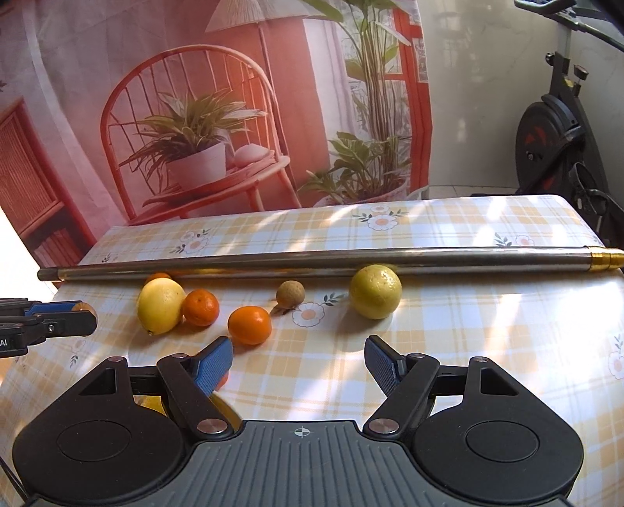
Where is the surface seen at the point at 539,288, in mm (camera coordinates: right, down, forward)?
(246, 17, 223)

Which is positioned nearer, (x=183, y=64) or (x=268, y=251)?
(x=268, y=251)

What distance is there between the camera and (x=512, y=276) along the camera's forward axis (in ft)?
0.799

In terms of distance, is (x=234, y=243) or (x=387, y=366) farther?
(x=234, y=243)

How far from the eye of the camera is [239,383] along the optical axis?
0.775ft

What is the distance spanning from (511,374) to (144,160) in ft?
2.352

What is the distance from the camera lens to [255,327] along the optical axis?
248 mm

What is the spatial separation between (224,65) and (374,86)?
1.292 feet

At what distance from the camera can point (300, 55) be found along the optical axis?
536 millimetres

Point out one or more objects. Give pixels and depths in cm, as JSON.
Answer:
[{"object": "printed curtain", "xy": [195, 97], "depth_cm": 51.2}, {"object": "long steel pole", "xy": [320, 262], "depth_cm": 29.1}, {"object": "checked tablecloth", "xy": [488, 343], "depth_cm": 20.5}, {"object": "orange", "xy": [249, 325], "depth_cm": 24.8}]

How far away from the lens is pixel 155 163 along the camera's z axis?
22.28 inches

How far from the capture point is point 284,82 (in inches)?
22.41

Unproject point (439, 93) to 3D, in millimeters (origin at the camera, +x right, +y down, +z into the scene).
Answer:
(592, -755, 951)

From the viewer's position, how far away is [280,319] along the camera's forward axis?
281 millimetres

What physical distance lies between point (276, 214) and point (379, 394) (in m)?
0.311

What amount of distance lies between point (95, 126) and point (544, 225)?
2.701ft

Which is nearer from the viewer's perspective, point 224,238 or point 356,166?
point 224,238

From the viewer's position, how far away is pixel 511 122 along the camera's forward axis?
0.920 meters
